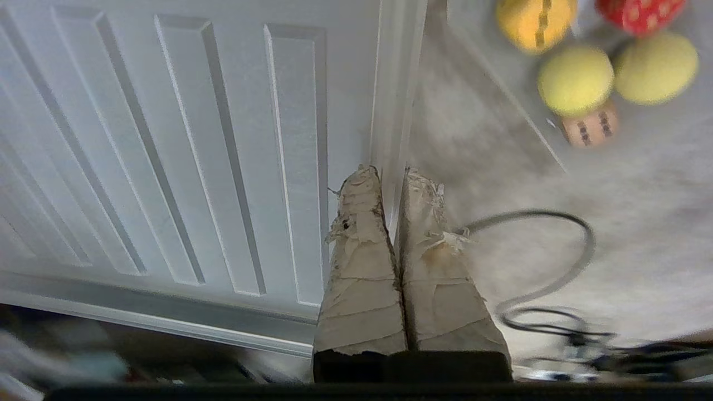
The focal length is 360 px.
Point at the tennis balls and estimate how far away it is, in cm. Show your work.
Pixel: (576, 81)
Edges: (557, 51), (594, 108)
Span in the image = √((594 − 557)² + (108 − 51)²) = 68 px
Real span ≈ 6.7 cm
Depth = focal length × real span / span in the image = 360 × 6.7 / 68 = 35.5 cm
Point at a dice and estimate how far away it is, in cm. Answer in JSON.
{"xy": [591, 125], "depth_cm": 39.2}
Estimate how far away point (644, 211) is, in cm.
52.9
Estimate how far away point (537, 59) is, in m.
0.368
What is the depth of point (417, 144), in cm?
44.5
